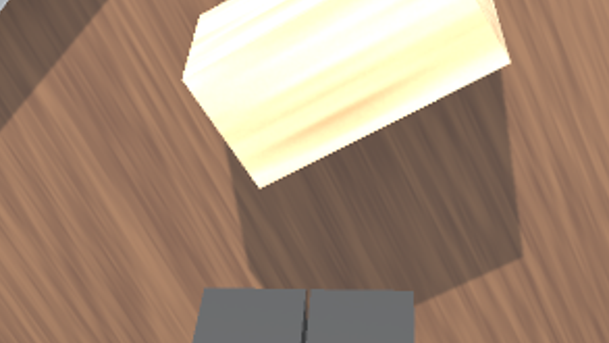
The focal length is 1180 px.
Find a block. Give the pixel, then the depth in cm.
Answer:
[346, 40], 23.0 cm

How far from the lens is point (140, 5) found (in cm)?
26.3

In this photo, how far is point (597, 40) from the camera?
0.263m

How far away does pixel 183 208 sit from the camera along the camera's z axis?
0.289 meters

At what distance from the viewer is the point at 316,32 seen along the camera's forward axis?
0.752ft

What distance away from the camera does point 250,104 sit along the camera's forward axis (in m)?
0.238

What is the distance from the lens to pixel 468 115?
0.274 metres

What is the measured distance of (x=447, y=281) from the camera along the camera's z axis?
29.8 cm
